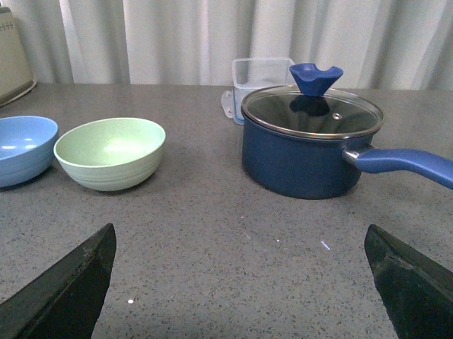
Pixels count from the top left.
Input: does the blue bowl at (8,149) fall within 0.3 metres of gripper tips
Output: Nope.
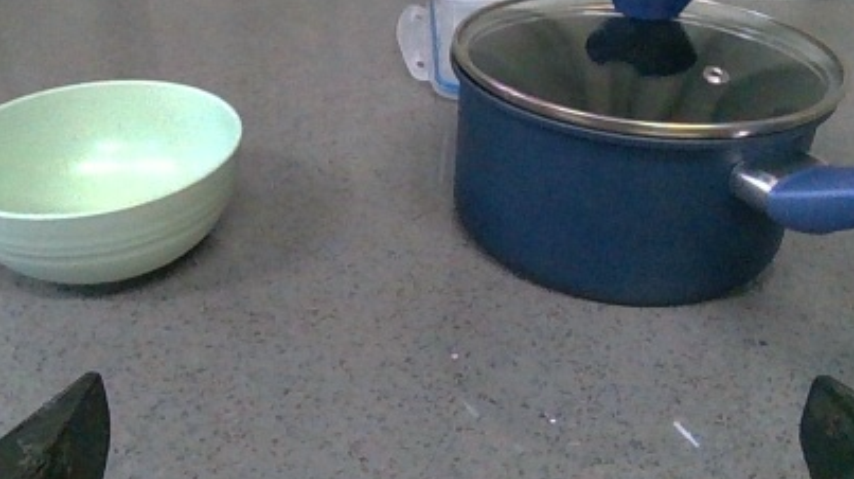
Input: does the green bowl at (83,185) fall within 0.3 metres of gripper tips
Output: Nope.
